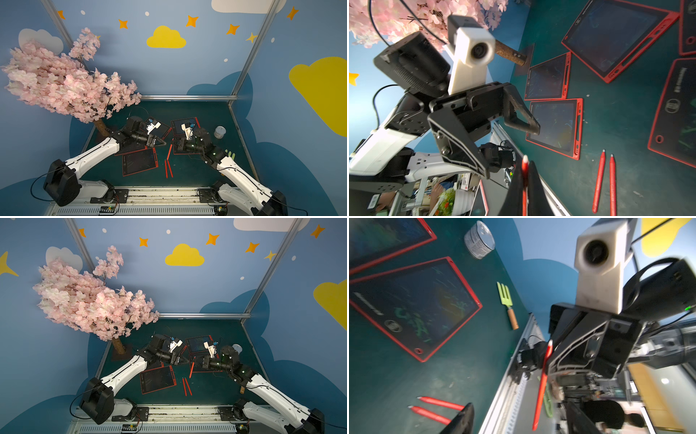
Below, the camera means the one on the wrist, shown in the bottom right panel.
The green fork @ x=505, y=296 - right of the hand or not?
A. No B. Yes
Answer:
A
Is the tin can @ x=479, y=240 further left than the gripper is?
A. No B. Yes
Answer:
B
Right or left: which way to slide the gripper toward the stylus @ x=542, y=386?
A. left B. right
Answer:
B
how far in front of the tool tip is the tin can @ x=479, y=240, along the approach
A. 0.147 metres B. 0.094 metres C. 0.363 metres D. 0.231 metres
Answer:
C
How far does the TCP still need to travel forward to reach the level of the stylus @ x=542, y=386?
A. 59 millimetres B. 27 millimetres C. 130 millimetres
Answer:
B
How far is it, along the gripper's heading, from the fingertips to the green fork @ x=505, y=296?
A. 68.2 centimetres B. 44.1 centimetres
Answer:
B
